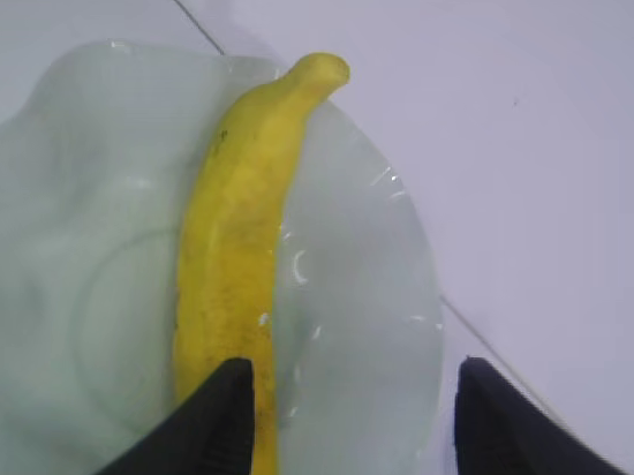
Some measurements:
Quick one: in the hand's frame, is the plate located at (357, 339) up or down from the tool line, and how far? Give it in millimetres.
The gripper's vertical error to the plate located at (357, 339), expressed in its own frame, is 66 mm down.
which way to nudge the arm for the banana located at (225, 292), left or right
To grasp the banana located at (225, 292), the jaws have to slide left.
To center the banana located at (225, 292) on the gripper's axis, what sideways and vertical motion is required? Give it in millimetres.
The sideways and vertical offset from the gripper's axis to the banana located at (225, 292) is 52 mm left and 24 mm down.
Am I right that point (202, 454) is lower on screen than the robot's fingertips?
Yes.
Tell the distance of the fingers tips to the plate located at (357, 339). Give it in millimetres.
The Euclidean distance from the gripper fingertips to the plate located at (357, 339) is 154 mm.
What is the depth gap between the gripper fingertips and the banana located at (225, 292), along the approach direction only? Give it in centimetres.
The gripper's remaining advance to be level with the banana located at (225, 292) is 10.4 cm.
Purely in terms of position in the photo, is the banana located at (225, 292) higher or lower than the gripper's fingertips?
In the photo, the banana located at (225, 292) appears higher than the gripper's fingertips.
